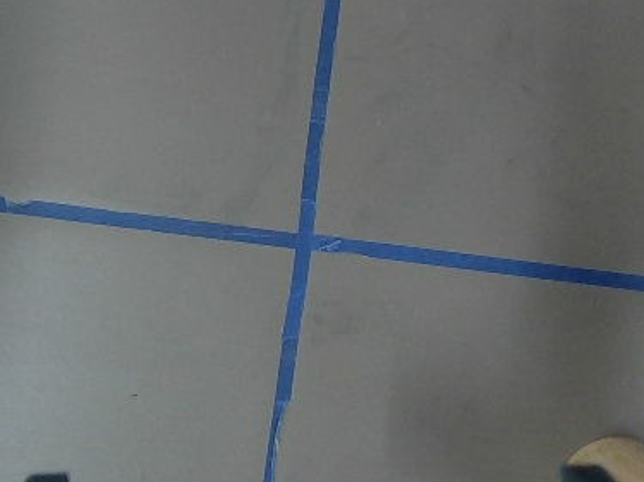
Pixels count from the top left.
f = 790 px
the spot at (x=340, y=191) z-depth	509 millimeters
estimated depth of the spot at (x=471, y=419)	525 millimeters
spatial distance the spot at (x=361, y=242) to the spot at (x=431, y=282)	52 millimeters
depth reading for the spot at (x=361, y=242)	512 millimeters
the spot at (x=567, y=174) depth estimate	523 millimeters
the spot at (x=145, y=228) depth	498 millimeters
